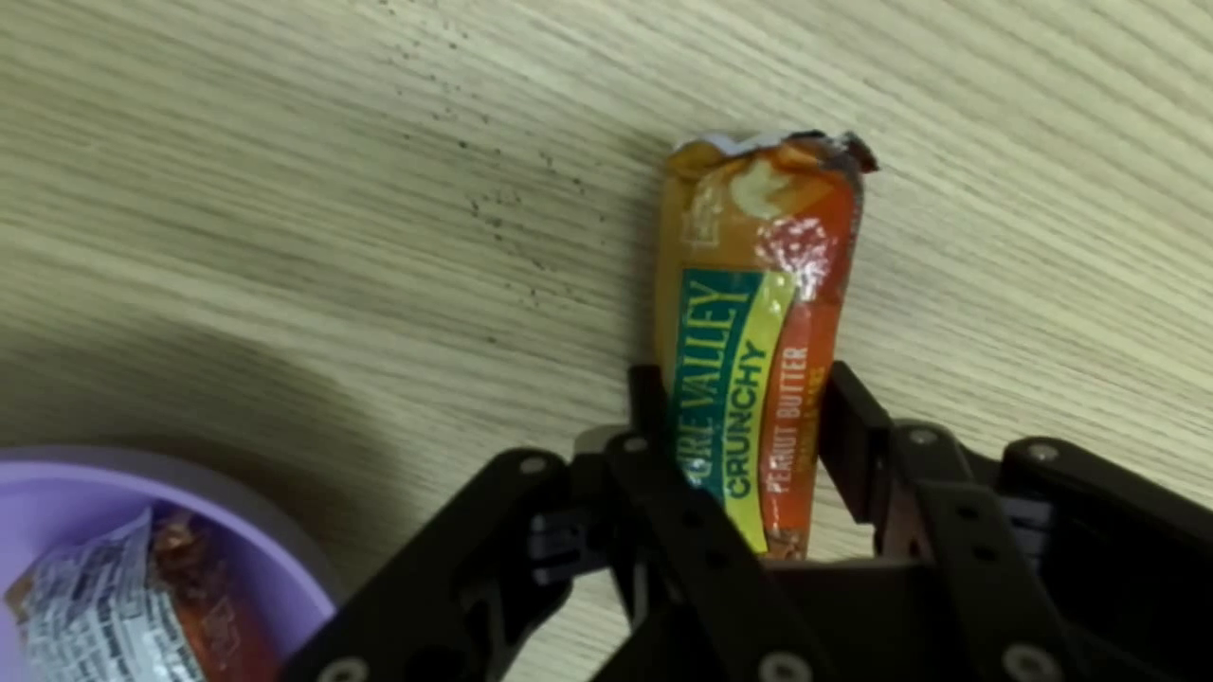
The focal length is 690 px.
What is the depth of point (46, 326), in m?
0.154
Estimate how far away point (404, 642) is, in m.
0.081
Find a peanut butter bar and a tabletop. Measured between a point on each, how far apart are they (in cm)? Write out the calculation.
Peanut butter bar: pixel (758, 354), depth ≈ 14.2 cm
Tabletop: pixel (284, 190), depth ≈ 15.2 cm
Gap across the image ≈ 10.8 cm
Depth gap = 15.2 - 14.2 = 1.0 cm
Straight-line distance = √(gap across the image² + depth gap²) = √(10.8² + 1.0²) = 10.8 cm
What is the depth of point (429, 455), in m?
0.174
